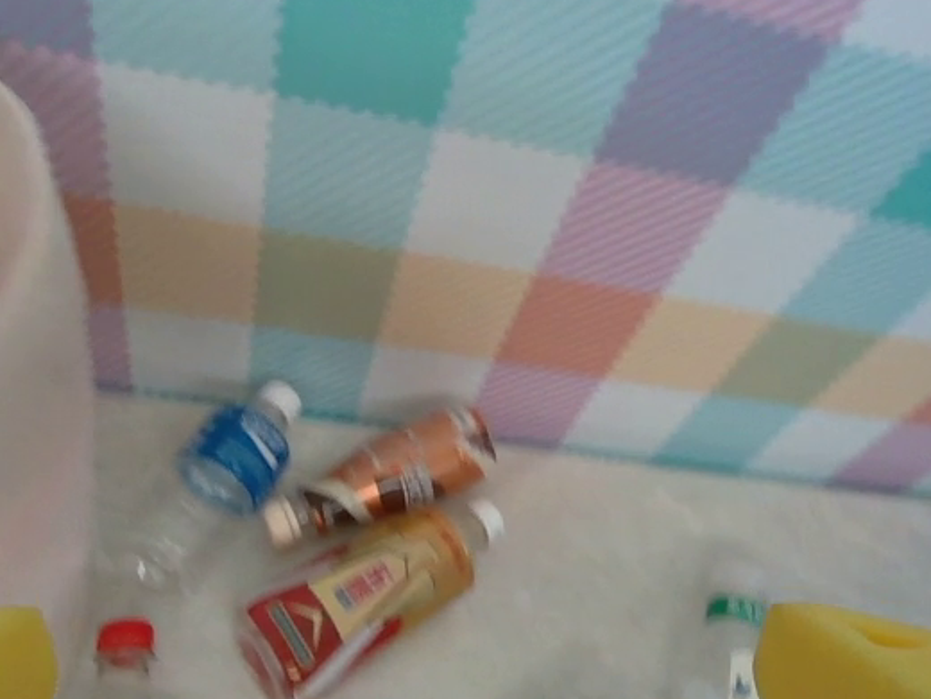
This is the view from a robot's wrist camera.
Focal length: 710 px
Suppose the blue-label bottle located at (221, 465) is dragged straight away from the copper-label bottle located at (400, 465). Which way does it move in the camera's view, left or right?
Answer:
Left
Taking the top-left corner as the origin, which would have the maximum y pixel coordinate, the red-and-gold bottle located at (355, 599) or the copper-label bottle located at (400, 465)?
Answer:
The red-and-gold bottle
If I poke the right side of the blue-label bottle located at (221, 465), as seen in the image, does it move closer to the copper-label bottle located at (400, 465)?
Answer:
No
